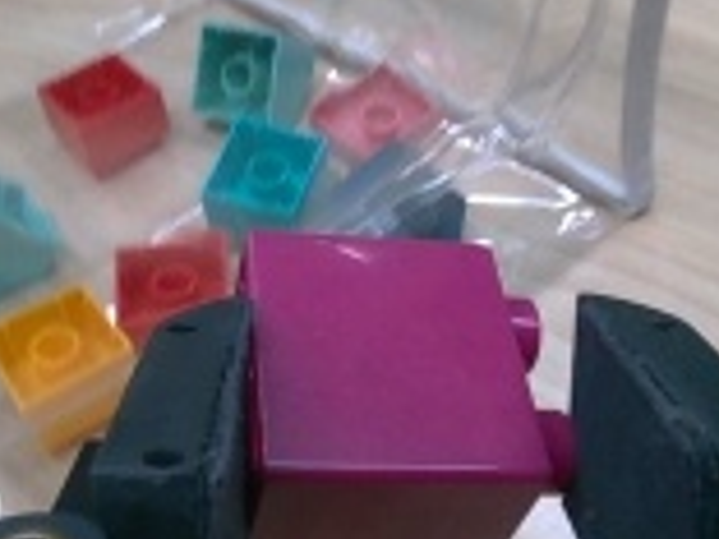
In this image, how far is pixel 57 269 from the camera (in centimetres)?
30.6

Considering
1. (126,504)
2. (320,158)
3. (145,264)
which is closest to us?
(126,504)

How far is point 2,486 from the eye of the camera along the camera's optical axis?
10.02 inches

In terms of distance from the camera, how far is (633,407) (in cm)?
8.5

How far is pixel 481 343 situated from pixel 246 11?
321mm

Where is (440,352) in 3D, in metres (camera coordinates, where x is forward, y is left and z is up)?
(0.104, -0.008, -0.009)

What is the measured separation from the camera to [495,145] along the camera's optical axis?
0.337 m

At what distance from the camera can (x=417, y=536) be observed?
10.0 cm

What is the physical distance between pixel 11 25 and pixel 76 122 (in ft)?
0.343

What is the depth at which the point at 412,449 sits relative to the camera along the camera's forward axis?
9.2 cm

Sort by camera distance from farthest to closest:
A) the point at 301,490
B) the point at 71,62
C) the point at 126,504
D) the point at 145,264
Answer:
the point at 71,62 > the point at 145,264 > the point at 301,490 > the point at 126,504

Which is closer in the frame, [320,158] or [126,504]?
[126,504]

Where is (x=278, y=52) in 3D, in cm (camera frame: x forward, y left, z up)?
(33.0, 2.7, 7.1)

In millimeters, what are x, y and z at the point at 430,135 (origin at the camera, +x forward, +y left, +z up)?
(341, -24, 45)

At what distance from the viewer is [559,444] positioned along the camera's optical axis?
100mm

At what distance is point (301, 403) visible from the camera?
9.4 cm

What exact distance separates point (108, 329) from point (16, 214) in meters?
0.072

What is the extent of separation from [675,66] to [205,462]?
0.329 m

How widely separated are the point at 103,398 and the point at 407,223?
105 mm

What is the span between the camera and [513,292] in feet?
0.961

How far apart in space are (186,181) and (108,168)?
1.06 inches

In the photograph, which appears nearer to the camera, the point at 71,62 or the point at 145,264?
the point at 145,264
